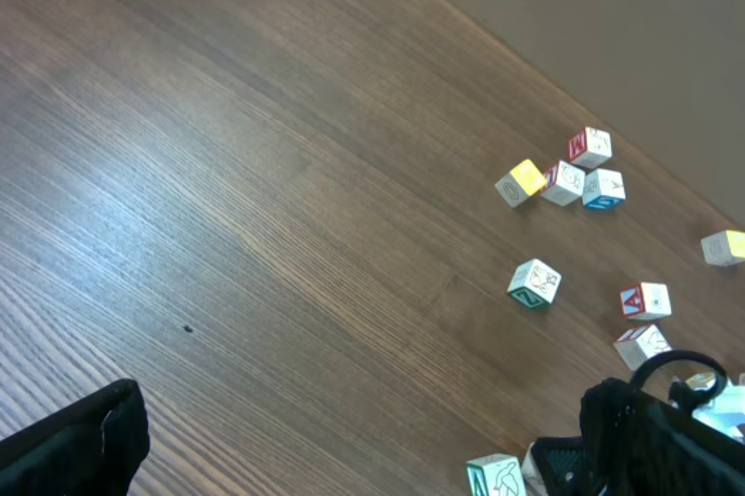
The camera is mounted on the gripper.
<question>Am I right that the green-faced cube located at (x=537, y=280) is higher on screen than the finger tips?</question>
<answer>Yes.</answer>
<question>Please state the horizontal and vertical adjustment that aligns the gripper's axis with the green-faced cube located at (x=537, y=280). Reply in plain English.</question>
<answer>The alignment correction needed for the green-faced cube located at (x=537, y=280) in gripper coordinates is 0.145 meters right and 0.137 meters down.</answer>
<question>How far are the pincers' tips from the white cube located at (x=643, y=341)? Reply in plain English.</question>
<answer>Measured at the fingertips, my distance to the white cube located at (x=643, y=341) is 0.406 meters.</answer>
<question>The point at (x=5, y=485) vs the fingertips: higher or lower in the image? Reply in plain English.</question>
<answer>The point at (x=5, y=485) is lower in the image.</answer>
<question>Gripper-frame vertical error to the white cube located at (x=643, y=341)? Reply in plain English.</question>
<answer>In the tool frame, the vertical correction needed to align with the white cube located at (x=643, y=341) is 0.191 meters down.</answer>
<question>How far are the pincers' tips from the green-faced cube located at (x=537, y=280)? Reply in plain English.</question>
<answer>Measured at the fingertips, my distance to the green-faced cube located at (x=537, y=280) is 0.342 meters.</answer>
